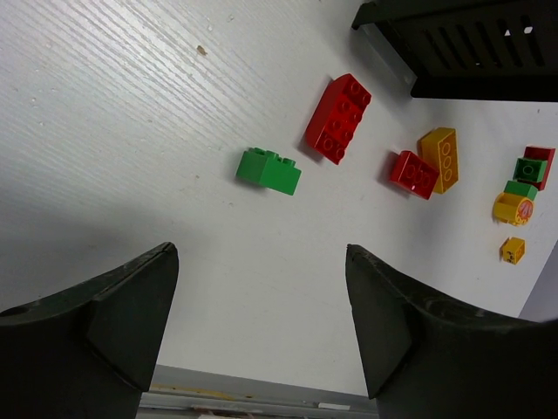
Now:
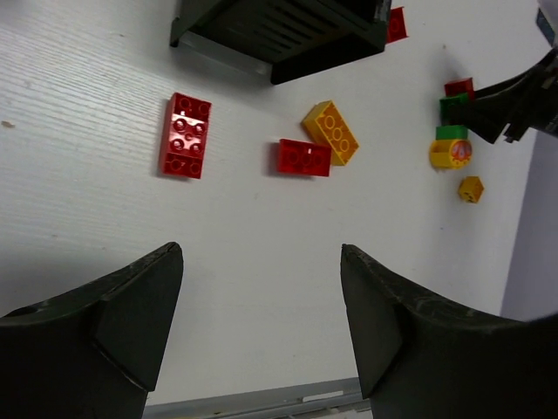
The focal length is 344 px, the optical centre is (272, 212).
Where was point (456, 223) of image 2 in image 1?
[490, 277]
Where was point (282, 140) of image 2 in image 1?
[407, 152]
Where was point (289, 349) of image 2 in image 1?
[332, 353]
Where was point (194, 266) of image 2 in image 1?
[293, 248]
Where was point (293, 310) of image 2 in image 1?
[349, 317]
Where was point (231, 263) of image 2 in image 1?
[321, 255]
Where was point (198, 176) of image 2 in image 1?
[337, 162]
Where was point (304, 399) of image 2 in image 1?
[320, 405]
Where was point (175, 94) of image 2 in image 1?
[348, 76]
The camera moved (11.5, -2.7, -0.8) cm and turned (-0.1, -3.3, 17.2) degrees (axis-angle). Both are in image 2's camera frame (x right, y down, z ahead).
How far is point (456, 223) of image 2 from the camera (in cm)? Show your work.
Same point in image 1: (490, 277)
Lens distortion: small
Corrected for the turn = (490, 277) rotated by (0.1, 3.3, -17.2) degrees = (529, 206)
Parallax in x = 529 − 456 = 73 px
Pixels from centre = 529 − 272 = 257 px
Depth = (focal length × move right − pixels from centre × move ahead) / parallax = (344 × 11.5 − 257 × (-0.8)) / 73 = (3956 − (-205.6)) / 73 = 4161.6 / 73 = 57.0 cm
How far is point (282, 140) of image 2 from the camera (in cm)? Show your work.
Same point in image 1: (407, 152)
Lens distortion: small
Corrected for the turn = (407, 152) rotated by (0.1, 3.3, -17.2) degrees = (405, 109)
Parallax in x = 405 − 282 = 123 px
Pixels from centre = 405 − 272 = 133 px
Depth = (focal length × move right − pixels from centre × move ahead) / parallax = (344 × 11.5 − 133 × (-0.8)) / 123 = (3956 − (-106.4)) / 123 = 4062.4 / 123 = 33.0 cm
